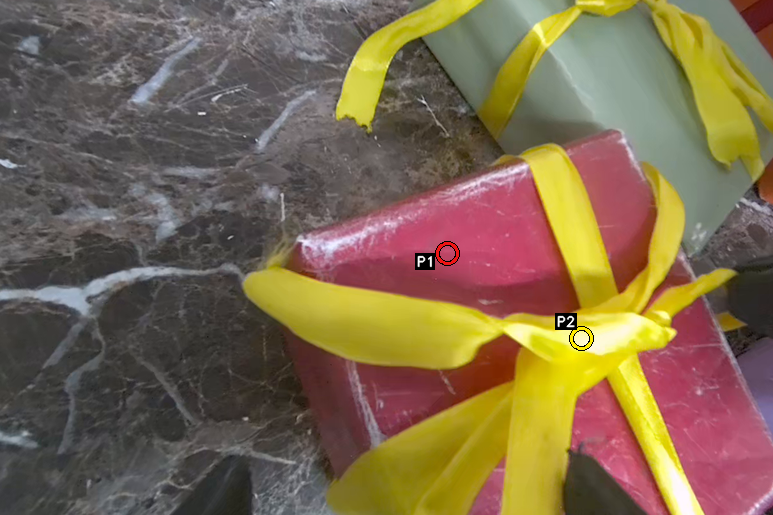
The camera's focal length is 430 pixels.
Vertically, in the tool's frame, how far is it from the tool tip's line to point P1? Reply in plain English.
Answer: About 1.1 inches up.
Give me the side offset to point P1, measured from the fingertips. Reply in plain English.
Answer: About 0.5 inches right, I think.
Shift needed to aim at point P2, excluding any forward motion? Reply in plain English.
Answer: Slide 1.8 inches right and 0.7 inches up.
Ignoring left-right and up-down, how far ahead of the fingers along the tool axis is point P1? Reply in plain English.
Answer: 1.9 inches ahead.
